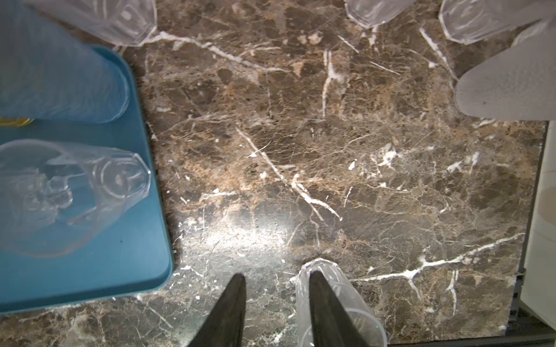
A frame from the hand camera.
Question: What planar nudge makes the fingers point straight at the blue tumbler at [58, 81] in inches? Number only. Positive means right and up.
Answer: (-6.2, 3.1)

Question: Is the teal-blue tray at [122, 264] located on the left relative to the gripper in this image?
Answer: yep

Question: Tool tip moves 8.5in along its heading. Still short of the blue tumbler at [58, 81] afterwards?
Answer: nope

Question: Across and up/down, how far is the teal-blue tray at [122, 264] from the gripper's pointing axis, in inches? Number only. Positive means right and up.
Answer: (-7.7, -4.8)

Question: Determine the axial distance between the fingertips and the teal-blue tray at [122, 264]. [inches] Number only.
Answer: 4.4

